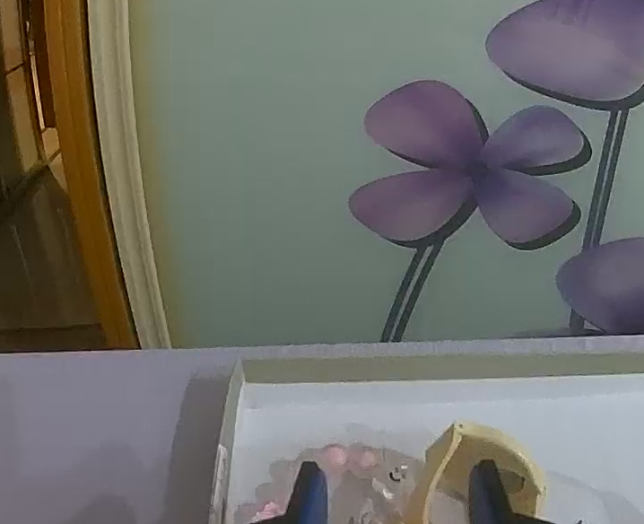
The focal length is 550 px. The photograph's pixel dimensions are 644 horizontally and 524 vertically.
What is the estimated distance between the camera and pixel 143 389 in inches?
10.24

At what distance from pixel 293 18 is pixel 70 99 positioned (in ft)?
0.759

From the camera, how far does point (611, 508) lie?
196mm

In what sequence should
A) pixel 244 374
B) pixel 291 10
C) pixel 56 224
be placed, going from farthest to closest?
pixel 56 224 > pixel 291 10 > pixel 244 374

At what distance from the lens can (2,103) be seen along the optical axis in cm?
202.8

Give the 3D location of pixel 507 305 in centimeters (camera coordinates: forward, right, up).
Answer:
(69.8, 24.4, -5.4)

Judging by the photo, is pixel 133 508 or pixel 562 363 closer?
pixel 133 508

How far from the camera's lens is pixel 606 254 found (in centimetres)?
65.8

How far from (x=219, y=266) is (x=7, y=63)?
6.901 ft

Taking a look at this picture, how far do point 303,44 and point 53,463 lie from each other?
1.422ft

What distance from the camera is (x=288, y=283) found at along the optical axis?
2.186 ft

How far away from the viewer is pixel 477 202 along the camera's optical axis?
0.616 m

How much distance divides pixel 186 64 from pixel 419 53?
0.230m

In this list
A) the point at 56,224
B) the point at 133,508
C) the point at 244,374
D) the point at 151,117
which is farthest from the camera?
the point at 56,224

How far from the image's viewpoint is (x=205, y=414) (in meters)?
0.247

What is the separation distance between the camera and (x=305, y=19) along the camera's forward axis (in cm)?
50.0

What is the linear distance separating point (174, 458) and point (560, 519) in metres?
0.168

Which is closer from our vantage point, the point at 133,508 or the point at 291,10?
the point at 133,508

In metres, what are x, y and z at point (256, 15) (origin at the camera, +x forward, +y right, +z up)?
(0.496, -0.068, 0.239)

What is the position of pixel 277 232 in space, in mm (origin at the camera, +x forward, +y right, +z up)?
(629, -51, 34)

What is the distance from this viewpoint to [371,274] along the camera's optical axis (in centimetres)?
66.5

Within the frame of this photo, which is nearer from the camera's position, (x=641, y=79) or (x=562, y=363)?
(x=562, y=363)

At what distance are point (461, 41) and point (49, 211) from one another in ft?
6.903
